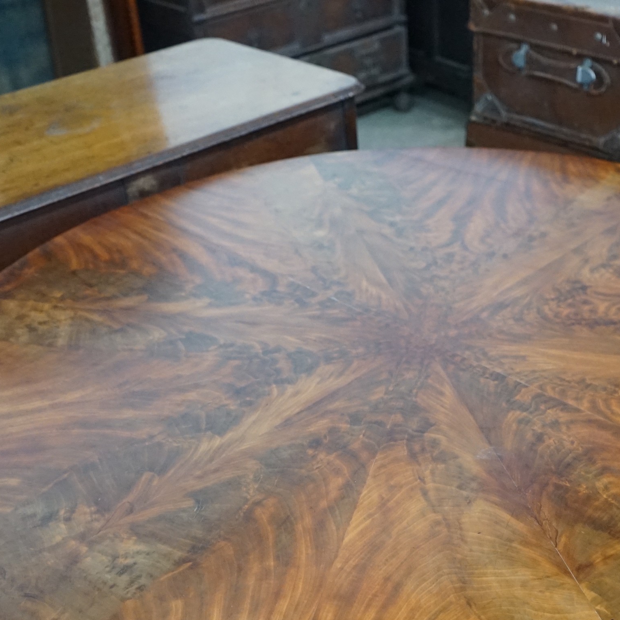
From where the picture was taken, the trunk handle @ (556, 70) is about 2.79 meters away.
